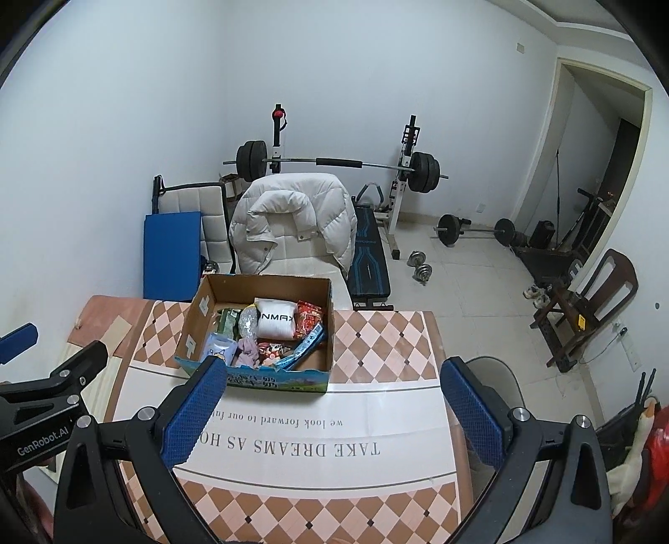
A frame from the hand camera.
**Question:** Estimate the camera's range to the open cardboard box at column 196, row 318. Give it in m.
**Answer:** 0.561 meters.

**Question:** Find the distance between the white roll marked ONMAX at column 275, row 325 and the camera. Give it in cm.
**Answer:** 58.4 centimeters.

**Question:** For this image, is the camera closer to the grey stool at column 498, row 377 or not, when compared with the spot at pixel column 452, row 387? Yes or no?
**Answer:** No.

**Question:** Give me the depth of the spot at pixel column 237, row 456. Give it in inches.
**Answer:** 15.6 inches.

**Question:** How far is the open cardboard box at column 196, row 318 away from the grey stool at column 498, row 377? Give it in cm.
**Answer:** 72.8 centimeters.

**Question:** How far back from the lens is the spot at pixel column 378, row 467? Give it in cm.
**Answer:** 40.5 centimeters.

